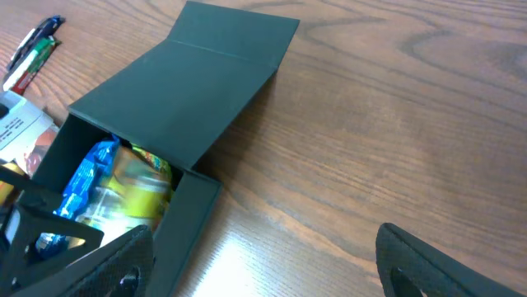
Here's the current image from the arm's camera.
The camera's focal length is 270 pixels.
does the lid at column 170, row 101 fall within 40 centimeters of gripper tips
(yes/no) yes
